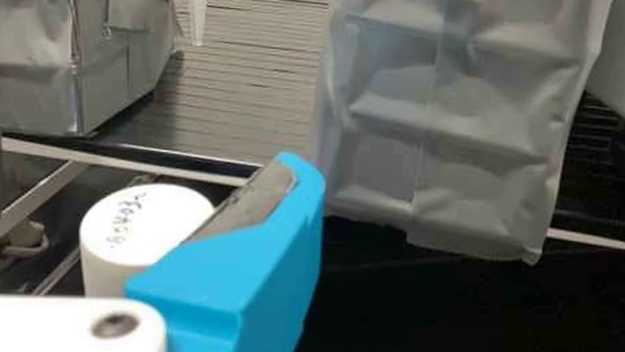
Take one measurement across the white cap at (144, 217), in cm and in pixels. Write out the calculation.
Physical span ≈ 3.7 cm
Edges: (83, 271), (180, 187)
Apparent span = √((180 − 83)² + (271 − 187)²) = 128 px
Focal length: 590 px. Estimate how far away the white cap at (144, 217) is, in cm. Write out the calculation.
Distance from the camera = focal length × physical span ÷ apparent span = 590 × 3.7 ÷ 128 = 17.1 cm
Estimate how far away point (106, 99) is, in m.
0.29
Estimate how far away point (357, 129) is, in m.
0.22
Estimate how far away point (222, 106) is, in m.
0.33
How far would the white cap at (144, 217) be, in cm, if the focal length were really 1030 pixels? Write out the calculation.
Distance from the camera = focal length × physical span ÷ apparent span = 1030 × 3.7 ÷ 128 = 29.8 cm
